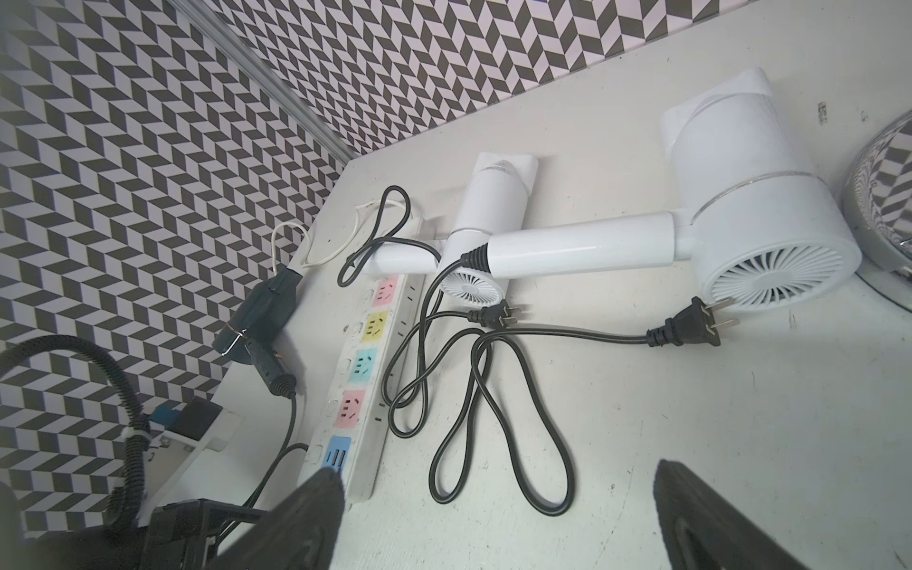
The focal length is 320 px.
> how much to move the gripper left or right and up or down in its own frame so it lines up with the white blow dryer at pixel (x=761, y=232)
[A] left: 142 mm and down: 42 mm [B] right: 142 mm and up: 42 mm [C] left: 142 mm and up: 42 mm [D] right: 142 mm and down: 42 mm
[B]
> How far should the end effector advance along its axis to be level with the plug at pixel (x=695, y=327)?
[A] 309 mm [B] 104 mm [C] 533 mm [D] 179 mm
[B]
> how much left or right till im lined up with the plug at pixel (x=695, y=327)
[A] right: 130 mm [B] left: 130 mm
[A]
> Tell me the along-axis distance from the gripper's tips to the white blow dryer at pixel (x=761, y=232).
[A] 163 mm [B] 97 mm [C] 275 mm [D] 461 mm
[B]
